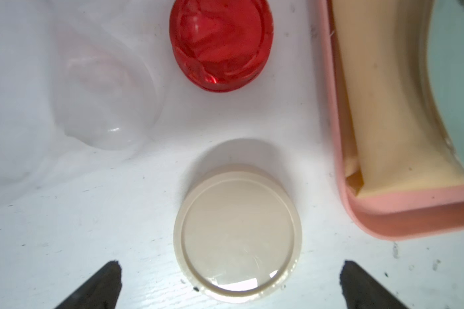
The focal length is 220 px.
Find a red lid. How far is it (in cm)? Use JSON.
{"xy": [220, 13], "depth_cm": 13.1}
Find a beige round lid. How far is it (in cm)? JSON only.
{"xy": [238, 223], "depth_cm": 14.3}
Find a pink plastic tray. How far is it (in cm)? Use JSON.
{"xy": [419, 213], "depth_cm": 15.1}
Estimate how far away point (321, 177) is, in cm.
15.3
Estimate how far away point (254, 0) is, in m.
0.13
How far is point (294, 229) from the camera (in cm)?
14.2
